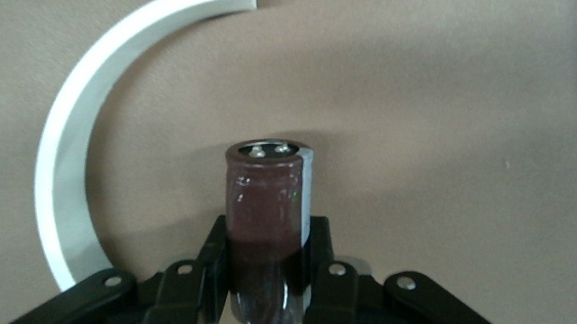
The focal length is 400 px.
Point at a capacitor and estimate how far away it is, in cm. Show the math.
Pixel: (266, 238)
Endpoints: (227, 235), (309, 235)
Apparent span = 309 − 227 = 82 px
Real span ≈ 2.7 cm
Depth = focal length × real span ÷ apparent span = 400 × 2.7 ÷ 82 = 13.2 cm
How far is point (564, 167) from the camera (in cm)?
17.9
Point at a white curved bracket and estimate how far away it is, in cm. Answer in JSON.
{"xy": [88, 131], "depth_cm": 16.3}
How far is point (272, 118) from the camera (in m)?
0.17
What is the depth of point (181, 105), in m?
0.17
